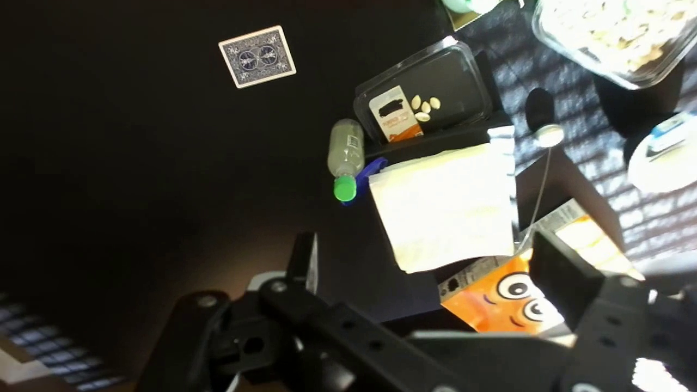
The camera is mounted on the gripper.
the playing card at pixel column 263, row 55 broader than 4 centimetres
Yes
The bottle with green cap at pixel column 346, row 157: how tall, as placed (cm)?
~17.1 centimetres
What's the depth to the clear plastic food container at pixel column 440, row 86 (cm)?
~54.9 centimetres
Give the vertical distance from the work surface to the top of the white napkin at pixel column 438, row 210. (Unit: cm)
~9.9 centimetres
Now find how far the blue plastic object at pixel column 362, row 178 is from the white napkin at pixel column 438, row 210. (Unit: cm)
~11.7 centimetres
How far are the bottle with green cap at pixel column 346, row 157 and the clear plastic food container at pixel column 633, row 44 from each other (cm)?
~36.3 centimetres
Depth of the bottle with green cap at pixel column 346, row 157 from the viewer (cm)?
~48.5 centimetres
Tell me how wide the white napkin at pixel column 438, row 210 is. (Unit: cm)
~17.7 centimetres
